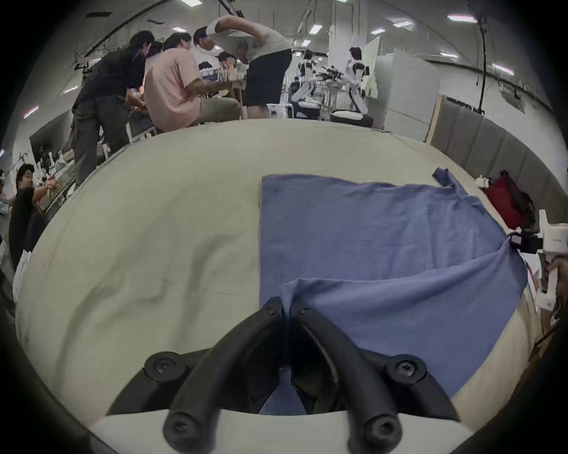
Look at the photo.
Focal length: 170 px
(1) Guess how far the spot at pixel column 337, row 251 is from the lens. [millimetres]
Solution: About 165 millimetres from the camera.
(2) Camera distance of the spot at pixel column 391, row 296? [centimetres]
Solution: It's roughly 12.4 centimetres from the lens.
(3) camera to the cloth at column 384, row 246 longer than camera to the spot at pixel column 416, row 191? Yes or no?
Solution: no
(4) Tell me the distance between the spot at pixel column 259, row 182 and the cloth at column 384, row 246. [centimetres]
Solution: Looks like 20.3 centimetres.
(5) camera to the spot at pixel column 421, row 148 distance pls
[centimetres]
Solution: The camera is 59.0 centimetres from the spot at pixel column 421, row 148.
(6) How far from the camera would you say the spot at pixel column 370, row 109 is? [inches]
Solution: Roughly 101.3 inches.
